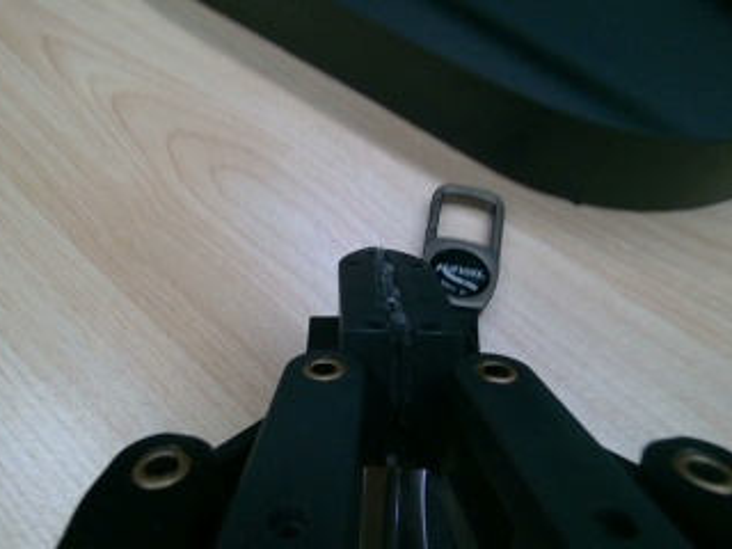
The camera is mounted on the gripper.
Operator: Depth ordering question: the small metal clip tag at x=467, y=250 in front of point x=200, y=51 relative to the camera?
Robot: Yes.
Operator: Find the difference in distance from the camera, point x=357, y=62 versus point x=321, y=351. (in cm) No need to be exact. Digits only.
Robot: 9
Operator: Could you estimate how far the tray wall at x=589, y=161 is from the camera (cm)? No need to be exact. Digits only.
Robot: 14
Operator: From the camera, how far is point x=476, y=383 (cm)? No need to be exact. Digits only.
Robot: 7
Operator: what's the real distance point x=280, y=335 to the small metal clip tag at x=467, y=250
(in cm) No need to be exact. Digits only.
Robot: 5
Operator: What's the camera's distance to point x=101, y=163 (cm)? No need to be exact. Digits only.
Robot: 15
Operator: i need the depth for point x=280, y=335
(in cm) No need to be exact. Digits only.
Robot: 13
